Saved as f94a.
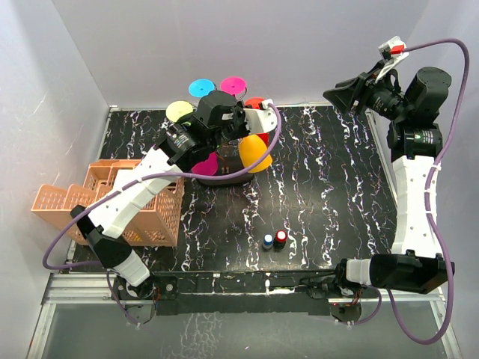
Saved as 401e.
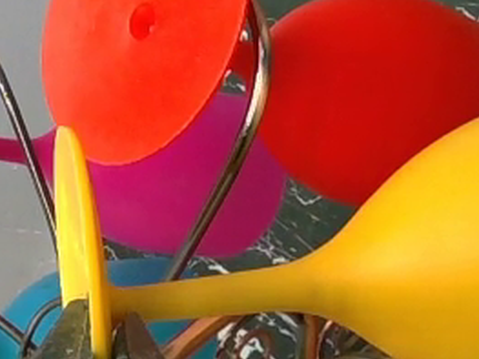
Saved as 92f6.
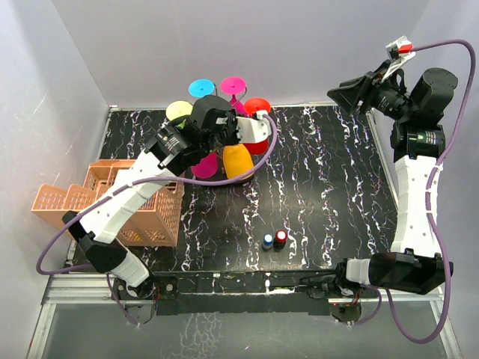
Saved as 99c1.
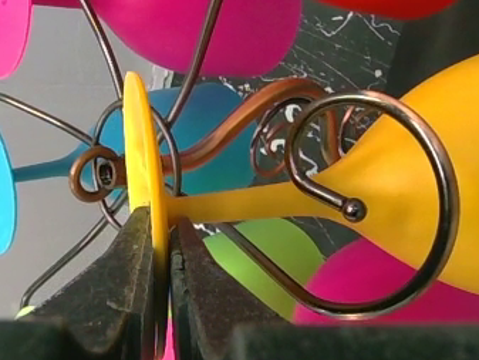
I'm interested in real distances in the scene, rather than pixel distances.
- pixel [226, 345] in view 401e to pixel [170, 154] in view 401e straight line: 29.1cm
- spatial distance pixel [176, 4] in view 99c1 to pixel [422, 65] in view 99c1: 24.0cm
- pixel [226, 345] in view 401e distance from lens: 55.5cm
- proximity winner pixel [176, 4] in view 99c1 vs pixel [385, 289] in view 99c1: pixel [385, 289] in view 99c1
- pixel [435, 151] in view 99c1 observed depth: 12.0cm
